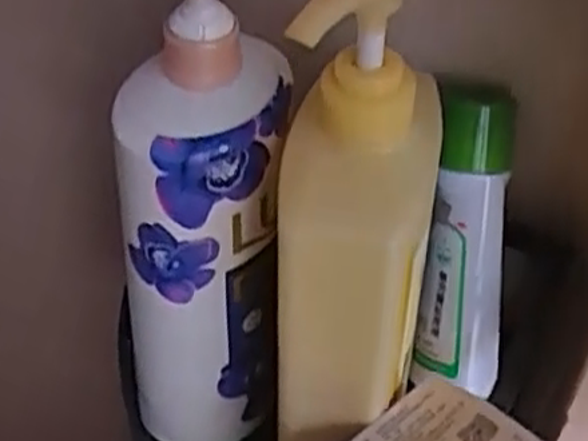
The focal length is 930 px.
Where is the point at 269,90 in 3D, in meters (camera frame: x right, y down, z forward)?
(-0.011, -0.059, 0.420)

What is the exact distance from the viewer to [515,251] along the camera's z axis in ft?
1.69

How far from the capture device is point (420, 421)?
39.5cm

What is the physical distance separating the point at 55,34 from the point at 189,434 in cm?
23.4

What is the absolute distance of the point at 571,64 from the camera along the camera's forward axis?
45.8cm

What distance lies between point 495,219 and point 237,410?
16.9 centimetres

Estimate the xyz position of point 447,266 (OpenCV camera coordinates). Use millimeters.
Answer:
(81, 24, 503)

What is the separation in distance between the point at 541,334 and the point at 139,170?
215mm

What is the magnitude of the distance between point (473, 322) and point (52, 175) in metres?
0.31

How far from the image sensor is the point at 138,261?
0.42m

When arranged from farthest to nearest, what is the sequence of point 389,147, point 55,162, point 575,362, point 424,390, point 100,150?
point 55,162, point 100,150, point 575,362, point 424,390, point 389,147

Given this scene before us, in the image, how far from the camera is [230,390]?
0.48 meters

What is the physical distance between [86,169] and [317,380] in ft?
0.89

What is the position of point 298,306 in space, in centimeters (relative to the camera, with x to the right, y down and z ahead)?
(0.2, 3.6, 39.1)

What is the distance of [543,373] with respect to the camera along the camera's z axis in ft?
1.45

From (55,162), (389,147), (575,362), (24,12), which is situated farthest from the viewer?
(55,162)

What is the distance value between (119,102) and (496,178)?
201 millimetres

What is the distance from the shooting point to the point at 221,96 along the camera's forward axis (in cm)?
40.0

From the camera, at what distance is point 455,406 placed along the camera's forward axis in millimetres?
391

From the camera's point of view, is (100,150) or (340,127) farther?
(100,150)

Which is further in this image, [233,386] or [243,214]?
[233,386]

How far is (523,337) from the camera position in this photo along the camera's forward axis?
465 mm

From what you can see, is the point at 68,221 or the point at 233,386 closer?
the point at 233,386
